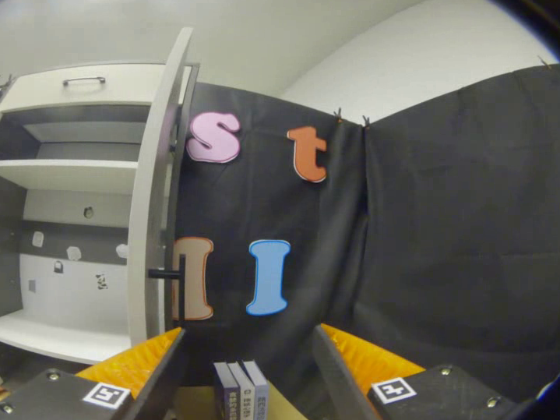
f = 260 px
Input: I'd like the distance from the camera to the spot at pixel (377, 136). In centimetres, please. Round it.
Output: 99 centimeters
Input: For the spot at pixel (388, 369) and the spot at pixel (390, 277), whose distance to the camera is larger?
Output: the spot at pixel (390, 277)
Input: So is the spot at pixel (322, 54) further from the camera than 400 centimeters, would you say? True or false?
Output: false
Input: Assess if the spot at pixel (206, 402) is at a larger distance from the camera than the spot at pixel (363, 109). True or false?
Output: false
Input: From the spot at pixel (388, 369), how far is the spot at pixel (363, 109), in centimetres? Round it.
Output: 143 centimeters
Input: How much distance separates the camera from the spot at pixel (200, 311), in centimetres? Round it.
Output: 73 centimeters
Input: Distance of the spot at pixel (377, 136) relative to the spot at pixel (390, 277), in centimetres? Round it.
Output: 66 centimeters
